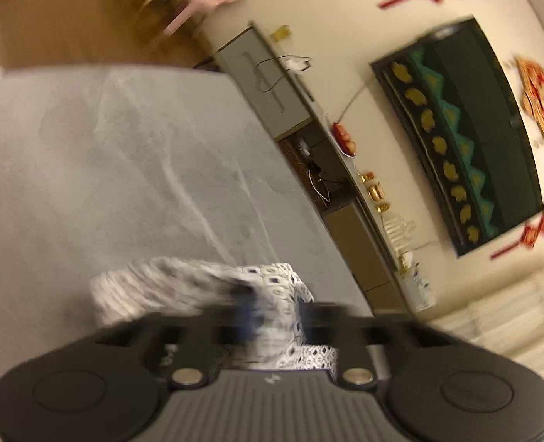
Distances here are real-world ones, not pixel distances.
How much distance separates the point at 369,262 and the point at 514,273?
1.439m

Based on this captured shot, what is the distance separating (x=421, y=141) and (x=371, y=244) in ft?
2.388

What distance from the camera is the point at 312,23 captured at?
157.7 cm

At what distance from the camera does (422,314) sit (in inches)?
81.89

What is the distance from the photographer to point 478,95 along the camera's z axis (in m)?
1.301

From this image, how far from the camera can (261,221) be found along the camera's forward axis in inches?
15.73

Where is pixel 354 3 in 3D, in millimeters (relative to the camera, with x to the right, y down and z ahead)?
(543, -1445, 1431)

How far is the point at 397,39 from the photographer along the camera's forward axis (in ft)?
4.760

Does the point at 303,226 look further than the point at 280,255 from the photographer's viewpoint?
Yes

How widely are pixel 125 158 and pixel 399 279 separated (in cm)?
183.3

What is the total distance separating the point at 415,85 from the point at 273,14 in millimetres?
1071

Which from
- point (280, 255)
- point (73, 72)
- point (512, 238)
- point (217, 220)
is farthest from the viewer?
point (512, 238)

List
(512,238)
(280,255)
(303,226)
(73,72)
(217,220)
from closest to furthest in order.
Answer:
(73,72)
(217,220)
(280,255)
(303,226)
(512,238)

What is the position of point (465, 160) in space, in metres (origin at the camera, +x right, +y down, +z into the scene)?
(1.233, -0.390, 1.501)

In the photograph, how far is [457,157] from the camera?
1.516 m

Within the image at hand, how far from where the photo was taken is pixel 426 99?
1.450m

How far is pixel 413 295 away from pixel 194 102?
2.101m

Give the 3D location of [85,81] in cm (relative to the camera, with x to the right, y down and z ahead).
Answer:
(-18.3, -13.7, 21.2)

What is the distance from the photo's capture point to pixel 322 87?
5.717 ft

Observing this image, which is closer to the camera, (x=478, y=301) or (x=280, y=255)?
(x=280, y=255)

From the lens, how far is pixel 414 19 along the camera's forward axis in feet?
4.412

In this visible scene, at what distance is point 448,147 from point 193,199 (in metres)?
1.762

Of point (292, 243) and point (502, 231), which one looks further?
point (502, 231)
